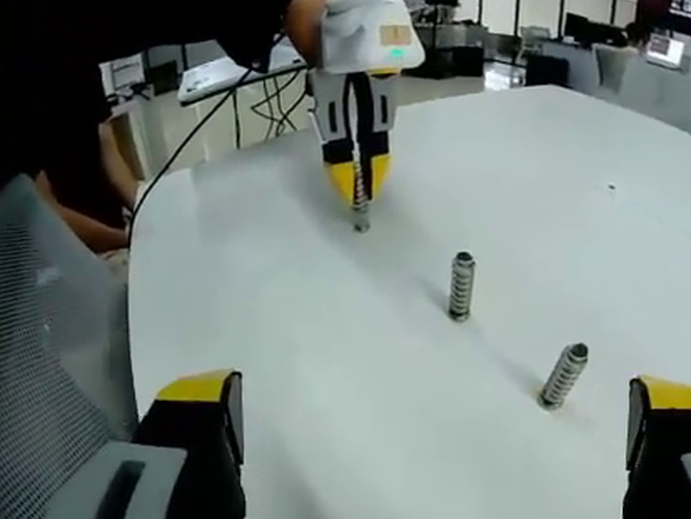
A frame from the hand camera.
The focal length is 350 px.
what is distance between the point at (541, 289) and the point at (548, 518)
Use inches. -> approximately 7.5 in
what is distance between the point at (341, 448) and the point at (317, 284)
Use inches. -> approximately 5.8 in
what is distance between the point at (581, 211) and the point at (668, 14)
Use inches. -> approximately 119.2 in
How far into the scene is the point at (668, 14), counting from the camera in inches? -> approximately 53.4 in
